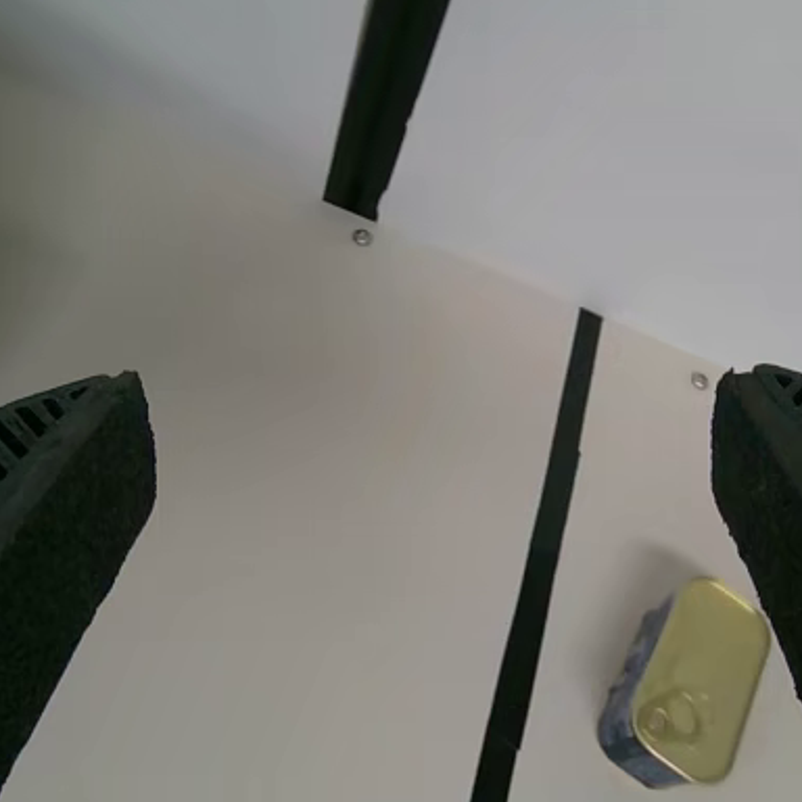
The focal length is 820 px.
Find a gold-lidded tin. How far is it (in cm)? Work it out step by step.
Location: (679, 700)
Opposite edges: (650, 787), (719, 583)
Size in pixels = √((719 − 650)² + (787 − 583)²) = 215 px
Real size ≈ 10.7 cm
Depth = focal length × real size / size in pixels = 820 × 10.7 / 215 = 40.8 cm
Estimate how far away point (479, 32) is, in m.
0.441
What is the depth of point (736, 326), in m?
0.568
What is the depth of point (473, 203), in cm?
53.7
